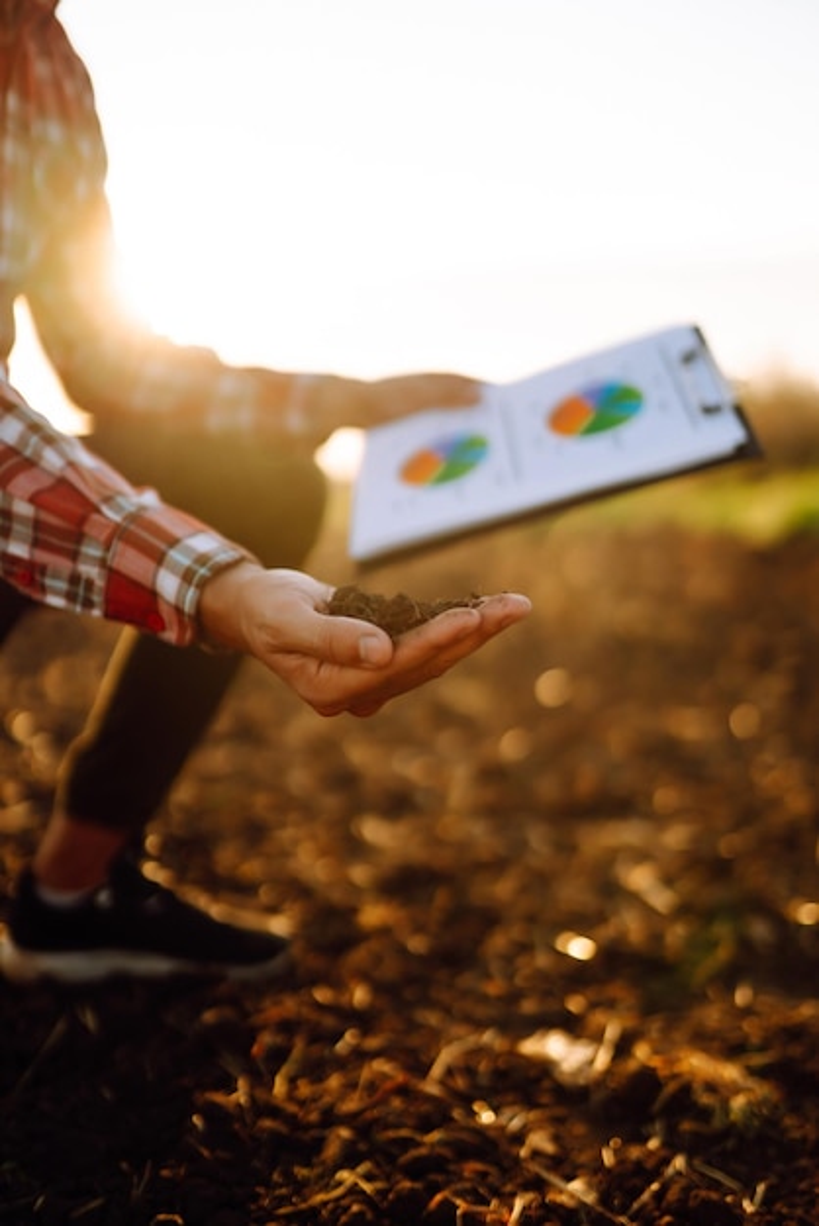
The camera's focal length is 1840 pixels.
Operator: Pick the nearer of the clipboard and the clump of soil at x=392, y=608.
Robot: The clump of soil.
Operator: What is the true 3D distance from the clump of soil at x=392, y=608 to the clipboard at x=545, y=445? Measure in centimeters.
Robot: 41.3 cm.
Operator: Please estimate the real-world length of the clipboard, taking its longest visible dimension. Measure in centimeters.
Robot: 29.4 cm.
